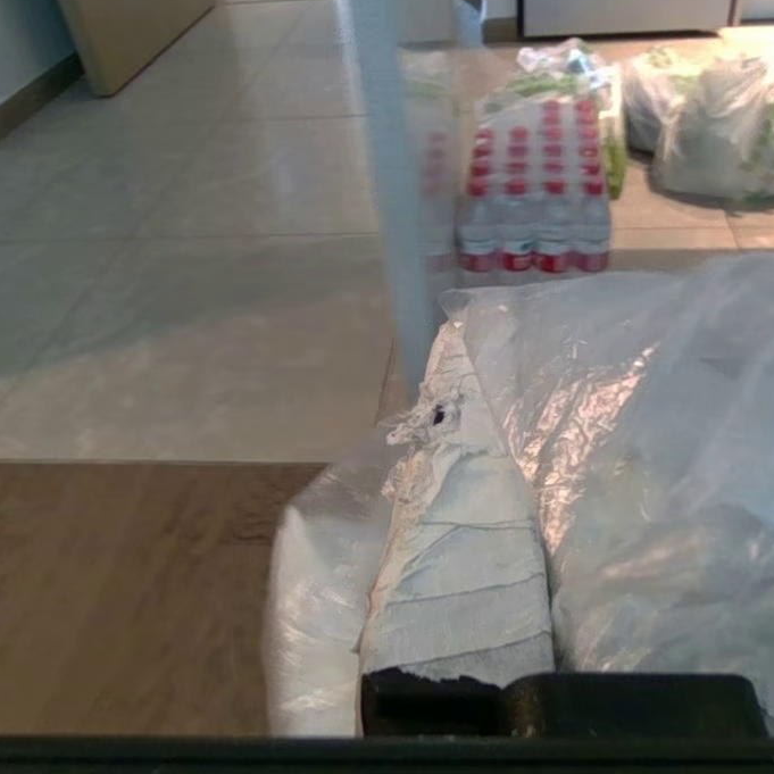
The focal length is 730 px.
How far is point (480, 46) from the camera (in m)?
2.40
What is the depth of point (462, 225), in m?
1.21
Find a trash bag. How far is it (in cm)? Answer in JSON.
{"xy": [766, 124], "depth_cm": 141.2}
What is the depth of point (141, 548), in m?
0.93
